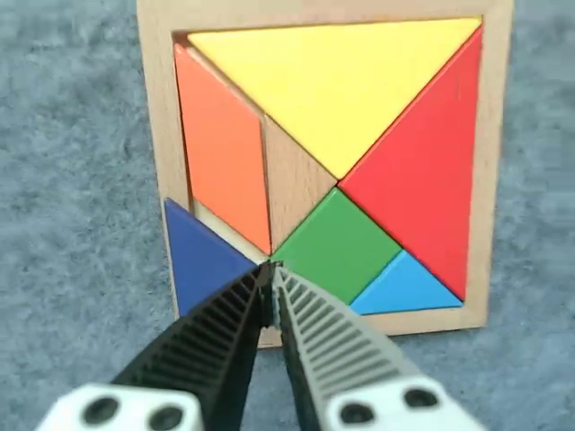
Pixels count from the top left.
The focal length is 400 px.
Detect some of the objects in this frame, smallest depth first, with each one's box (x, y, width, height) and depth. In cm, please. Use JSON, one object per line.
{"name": "yellow triangle block", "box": [189, 18, 292, 161], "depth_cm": 13.5}
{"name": "orange parallelogram block", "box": [174, 44, 96, 210], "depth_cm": 13.8}
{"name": "wooden puzzle tray", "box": [138, 0, 375, 335], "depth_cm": 13.9}
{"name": "red triangle block", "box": [339, 28, 143, 272], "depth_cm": 14.3}
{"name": "blue triangle block", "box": [164, 199, 92, 116], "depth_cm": 14.7}
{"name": "green square block", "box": [271, 188, 130, 116], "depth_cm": 14.7}
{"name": "blue triangle block", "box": [350, 250, 113, 65], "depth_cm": 15.2}

